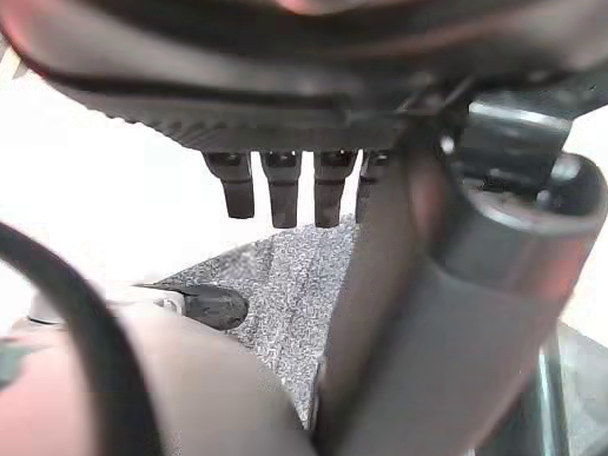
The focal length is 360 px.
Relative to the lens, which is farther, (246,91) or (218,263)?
(218,263)

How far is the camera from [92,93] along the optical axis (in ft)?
0.21

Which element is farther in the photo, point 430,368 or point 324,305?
point 324,305

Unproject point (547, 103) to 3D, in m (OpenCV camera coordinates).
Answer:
(0.039, -0.020, 0.057)

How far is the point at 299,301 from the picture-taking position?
0.64 meters

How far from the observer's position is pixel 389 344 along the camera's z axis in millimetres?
70

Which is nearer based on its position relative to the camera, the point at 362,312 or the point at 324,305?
the point at 362,312

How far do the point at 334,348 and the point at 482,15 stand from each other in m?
0.08

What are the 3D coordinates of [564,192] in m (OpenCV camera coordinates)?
(0.044, -0.006, 0.060)

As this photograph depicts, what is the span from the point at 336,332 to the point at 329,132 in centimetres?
5.0

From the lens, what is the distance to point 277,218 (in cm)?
16.1

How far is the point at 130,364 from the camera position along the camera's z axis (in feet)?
0.24

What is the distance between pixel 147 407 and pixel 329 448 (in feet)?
0.17

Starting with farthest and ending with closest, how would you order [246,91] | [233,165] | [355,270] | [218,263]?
1. [218,263]
2. [233,165]
3. [355,270]
4. [246,91]

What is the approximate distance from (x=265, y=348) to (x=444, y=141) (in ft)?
1.97

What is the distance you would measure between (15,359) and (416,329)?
0.304ft

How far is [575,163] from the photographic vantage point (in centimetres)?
6.0

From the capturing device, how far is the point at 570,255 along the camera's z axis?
0.06 metres

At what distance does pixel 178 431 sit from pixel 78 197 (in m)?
0.65

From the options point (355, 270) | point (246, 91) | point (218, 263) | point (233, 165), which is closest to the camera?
point (246, 91)

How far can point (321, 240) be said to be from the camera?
66.1cm

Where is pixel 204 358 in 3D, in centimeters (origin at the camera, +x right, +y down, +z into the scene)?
(-2.4, 3.2, 8.8)

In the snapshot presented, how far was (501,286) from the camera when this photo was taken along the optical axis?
58 mm
